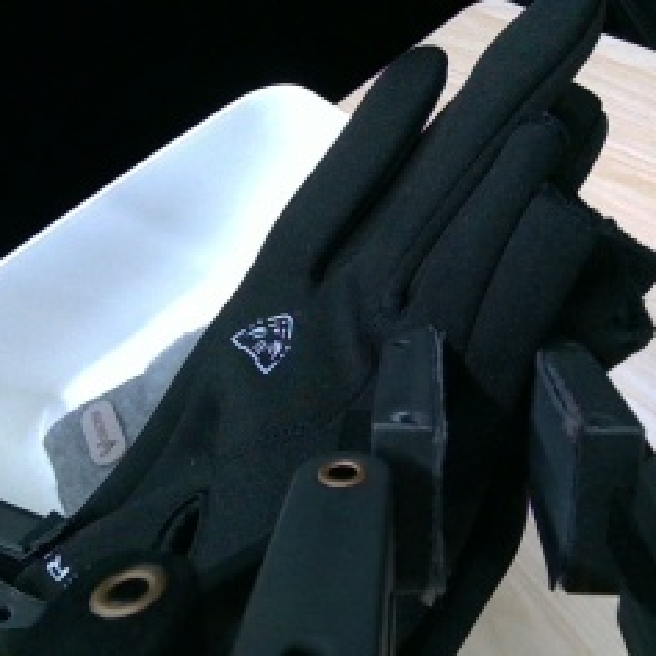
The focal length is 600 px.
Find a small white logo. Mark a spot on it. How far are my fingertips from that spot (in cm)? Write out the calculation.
Where the fingertips would meet: at (467, 378), depth ≈ 11.2 cm
Small white logo: at (264, 339), depth ≈ 12.3 cm
Ahead = object depth - fingertip depth = 12.3 - 11.2 = 1.1 cm
Right of the fingertips ≈ -4.0 cm
Down from the fingertips ≈ -0.7 cm
Total distance = √(ahead² + right² + down²) = √(1.1² + (-4.0)² + (-0.7)²) = 4.2 cm
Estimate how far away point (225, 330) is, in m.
0.13
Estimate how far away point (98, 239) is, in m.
0.36
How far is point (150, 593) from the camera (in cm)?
5.6
